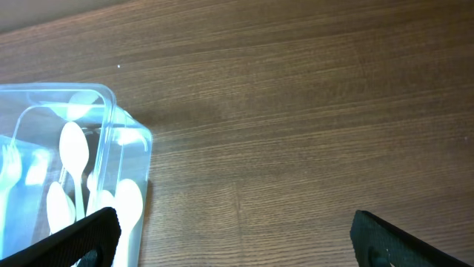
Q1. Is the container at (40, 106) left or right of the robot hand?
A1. left

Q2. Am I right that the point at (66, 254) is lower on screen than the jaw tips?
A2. yes

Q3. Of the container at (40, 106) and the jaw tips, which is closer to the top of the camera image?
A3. the container at (40, 106)

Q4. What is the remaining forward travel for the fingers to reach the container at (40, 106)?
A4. 6.3 inches

